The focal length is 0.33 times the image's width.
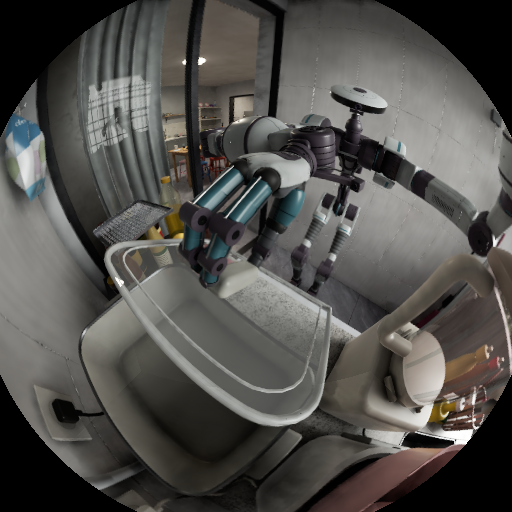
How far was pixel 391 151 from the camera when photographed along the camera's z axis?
41.4cm

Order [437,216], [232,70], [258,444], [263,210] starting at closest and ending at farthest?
[258,444]
[437,216]
[263,210]
[232,70]

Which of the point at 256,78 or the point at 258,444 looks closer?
the point at 258,444

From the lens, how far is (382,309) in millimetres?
1357

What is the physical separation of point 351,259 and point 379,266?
0.275 metres

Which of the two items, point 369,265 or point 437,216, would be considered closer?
point 437,216

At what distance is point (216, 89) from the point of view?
367.5 centimetres

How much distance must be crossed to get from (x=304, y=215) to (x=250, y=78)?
15.602 ft

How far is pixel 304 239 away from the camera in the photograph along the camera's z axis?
109.4cm

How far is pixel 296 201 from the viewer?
189 mm

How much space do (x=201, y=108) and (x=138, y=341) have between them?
6351 millimetres

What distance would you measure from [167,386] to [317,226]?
1.095m

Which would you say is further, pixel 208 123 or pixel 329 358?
pixel 208 123

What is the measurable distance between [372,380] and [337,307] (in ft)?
4.661

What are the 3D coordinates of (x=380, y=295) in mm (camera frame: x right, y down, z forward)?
(1218, 386, 1322)

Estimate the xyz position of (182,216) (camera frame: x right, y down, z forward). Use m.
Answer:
(-0.061, -0.033, 0.130)

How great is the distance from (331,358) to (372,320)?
4.631ft

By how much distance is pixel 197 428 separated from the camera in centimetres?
15.9

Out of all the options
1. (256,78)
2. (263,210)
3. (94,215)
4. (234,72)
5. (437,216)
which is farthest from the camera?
(234,72)

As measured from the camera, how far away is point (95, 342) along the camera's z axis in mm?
164

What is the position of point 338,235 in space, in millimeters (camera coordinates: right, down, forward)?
(524, -130, 988)

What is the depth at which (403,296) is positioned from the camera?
44.72 inches

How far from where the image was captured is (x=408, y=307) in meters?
0.110
